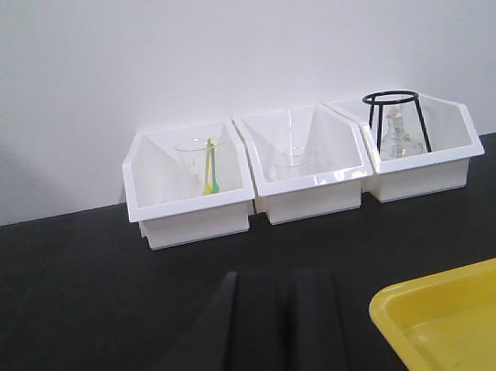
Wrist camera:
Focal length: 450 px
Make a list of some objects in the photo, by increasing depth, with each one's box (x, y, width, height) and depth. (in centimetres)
1. white plastic bin: [123, 121, 131, 128]; 55.0 cm
2. white plastic bin: [326, 94, 158, 108]; 65.7 cm
3. yellow spatula: [202, 138, 11, 58]; 68.3 cm
4. clear glass flask: [380, 105, 43, 55]; 70.1 cm
5. black metal ring stand: [362, 90, 70, 63]; 72.2 cm
6. clear glass beaker: [174, 137, 51, 59]; 73.4 cm
7. white plastic bin: [234, 105, 138, 119]; 77.3 cm

